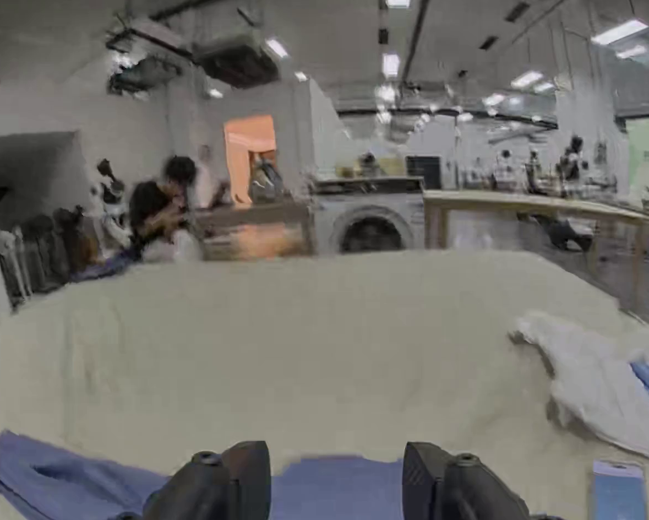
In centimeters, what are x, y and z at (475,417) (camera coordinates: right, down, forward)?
(20.5, 20.7, 35.1)

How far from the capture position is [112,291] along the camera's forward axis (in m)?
1.038

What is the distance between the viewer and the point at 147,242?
1.932m

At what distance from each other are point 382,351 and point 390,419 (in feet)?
0.580

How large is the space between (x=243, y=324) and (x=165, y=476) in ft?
1.406

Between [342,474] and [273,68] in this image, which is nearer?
[342,474]

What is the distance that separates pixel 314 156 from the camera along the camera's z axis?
6.517 m

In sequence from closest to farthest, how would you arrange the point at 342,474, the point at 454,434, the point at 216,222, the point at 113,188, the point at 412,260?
the point at 342,474
the point at 454,434
the point at 412,260
the point at 216,222
the point at 113,188

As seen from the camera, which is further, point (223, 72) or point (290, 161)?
point (290, 161)

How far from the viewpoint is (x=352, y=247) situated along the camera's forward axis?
1.751 metres

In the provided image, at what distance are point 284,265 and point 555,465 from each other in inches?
42.96

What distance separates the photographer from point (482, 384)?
0.414 metres

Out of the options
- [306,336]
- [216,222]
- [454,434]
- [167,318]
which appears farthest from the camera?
[216,222]

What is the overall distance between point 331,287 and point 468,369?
516 millimetres

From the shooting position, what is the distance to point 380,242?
171.9cm

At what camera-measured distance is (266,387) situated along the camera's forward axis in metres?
0.467

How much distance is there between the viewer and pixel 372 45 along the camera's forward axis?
6816mm

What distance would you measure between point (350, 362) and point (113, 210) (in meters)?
4.259

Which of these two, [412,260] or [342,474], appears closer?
[342,474]

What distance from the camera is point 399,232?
65.78 inches

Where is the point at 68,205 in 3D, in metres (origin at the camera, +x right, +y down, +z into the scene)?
(-4.544, -1.168, 4.376)

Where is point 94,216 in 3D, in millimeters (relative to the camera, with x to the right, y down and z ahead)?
(-3015, -682, 3434)

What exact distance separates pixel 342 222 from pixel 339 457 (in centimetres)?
144.6
